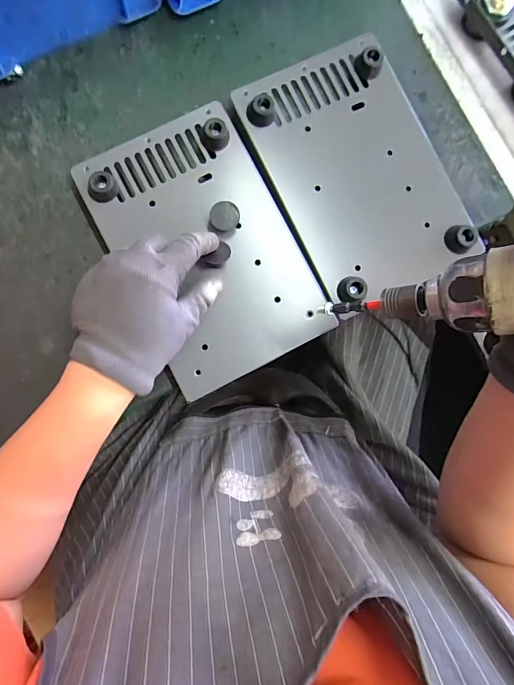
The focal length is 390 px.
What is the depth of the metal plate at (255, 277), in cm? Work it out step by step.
Edges: (141, 134), (263, 366)
Physical size ≈ 22.7 cm
Apparent size = √((263 - 141)² + (366 - 134)²) = 262 px
Depth = focal length · physical size / apparent size = 390 · 22.7 / 262 = 33.8 cm
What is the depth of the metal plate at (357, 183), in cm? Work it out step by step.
Edges: (304, 60), (416, 284)
Physical size ≈ 22.8 cm
Apparent size = √((416 - 304)² + (284 - 60)²) = 250 px
Depth = focal length · physical size / apparent size = 390 · 22.8 / 250 = 35.6 cm
